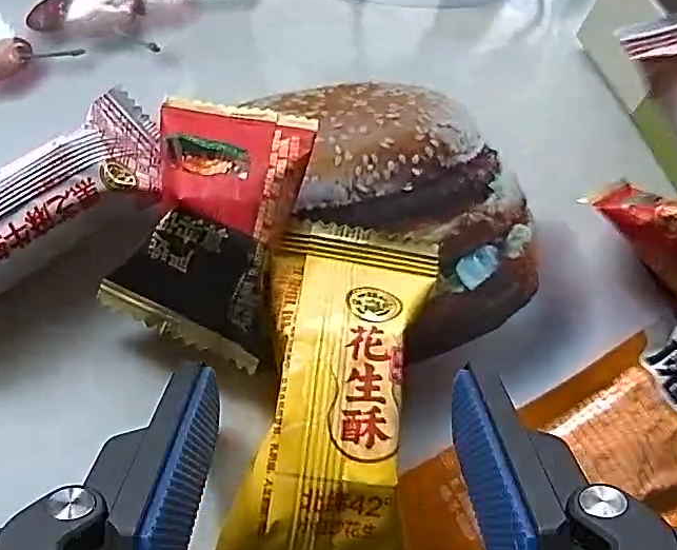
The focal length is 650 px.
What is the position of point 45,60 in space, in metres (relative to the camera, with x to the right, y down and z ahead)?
(-0.085, -0.061, 0.166)

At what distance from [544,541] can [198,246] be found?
8.4 cm

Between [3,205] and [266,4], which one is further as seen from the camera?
[266,4]

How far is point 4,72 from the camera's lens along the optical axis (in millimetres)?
162

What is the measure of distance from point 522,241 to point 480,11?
0.094m

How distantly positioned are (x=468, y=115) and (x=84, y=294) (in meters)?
0.118

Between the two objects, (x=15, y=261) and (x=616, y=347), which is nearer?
(x=15, y=261)

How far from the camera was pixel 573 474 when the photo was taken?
0.086 meters

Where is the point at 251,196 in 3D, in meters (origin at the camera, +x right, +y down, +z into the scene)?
(-0.018, -0.016, 0.134)

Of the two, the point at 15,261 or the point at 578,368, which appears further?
the point at 578,368

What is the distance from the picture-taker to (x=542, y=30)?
8.32 inches

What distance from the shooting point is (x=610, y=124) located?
0.194 meters

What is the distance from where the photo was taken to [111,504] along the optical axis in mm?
80

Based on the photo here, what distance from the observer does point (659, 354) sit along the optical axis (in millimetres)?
151

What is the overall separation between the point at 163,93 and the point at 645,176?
148mm

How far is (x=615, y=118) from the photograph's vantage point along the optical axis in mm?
196

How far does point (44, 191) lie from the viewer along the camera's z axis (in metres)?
0.129

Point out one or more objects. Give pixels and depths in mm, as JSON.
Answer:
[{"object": "flat orange pack", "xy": [606, 455], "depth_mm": 133}, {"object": "gold peanut bar", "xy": [344, 404], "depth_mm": 117}, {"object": "black pack", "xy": [191, 281], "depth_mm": 129}]
